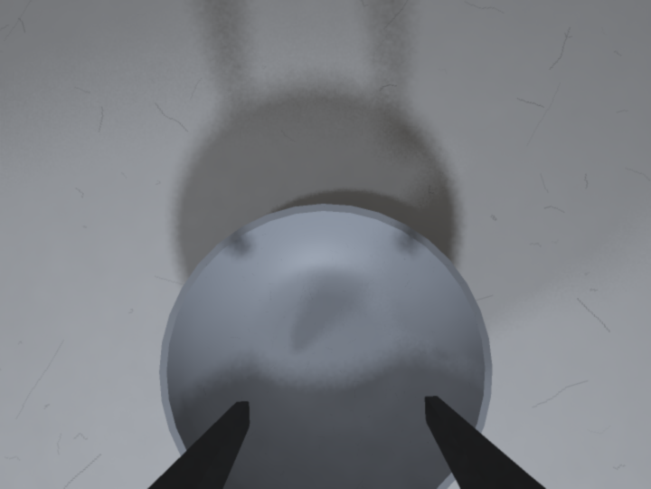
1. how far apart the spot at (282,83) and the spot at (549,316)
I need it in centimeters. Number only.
17.7
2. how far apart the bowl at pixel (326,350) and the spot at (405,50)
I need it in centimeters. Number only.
15.6
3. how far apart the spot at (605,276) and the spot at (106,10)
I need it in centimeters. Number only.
28.7
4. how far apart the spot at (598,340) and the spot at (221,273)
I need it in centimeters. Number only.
18.4
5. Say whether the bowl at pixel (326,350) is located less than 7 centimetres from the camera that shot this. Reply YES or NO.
NO
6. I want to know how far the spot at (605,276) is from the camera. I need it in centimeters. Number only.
18.8
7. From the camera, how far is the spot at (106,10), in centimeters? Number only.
19.6
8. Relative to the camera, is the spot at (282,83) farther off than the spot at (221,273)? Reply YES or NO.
YES
